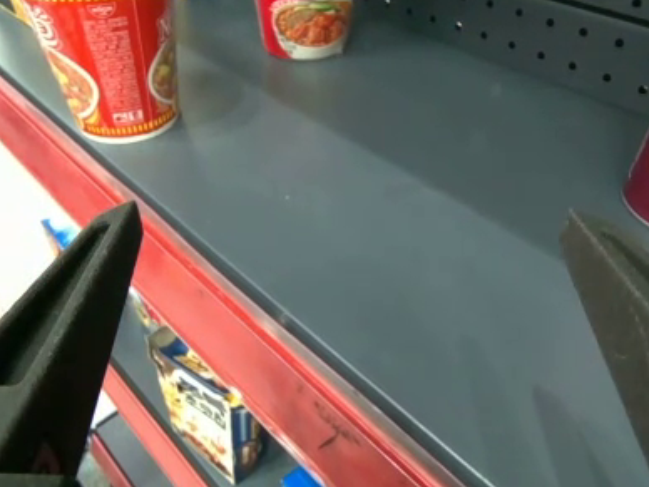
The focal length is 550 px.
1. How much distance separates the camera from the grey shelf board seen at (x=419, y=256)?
29.8 centimeters.
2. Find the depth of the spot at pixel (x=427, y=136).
37.7 centimeters.
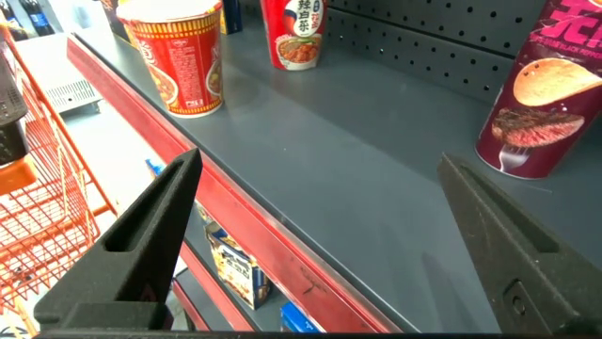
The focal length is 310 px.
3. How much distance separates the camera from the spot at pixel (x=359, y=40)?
49.3 centimeters.
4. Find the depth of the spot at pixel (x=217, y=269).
62.5 centimeters.
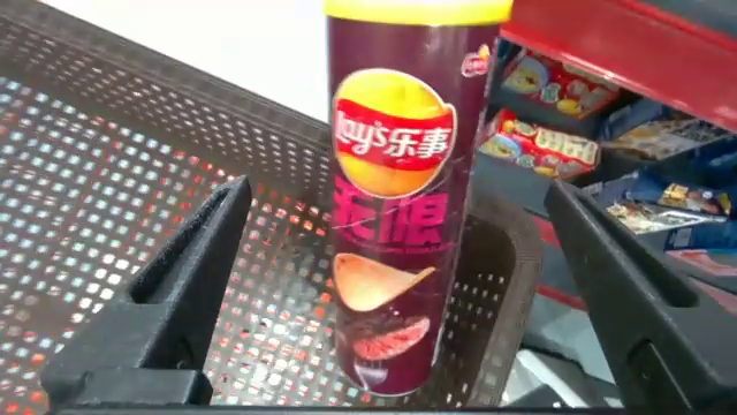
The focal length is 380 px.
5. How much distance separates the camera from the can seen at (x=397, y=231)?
15.9 centimeters.
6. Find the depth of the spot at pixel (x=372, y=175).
14.9 centimeters.
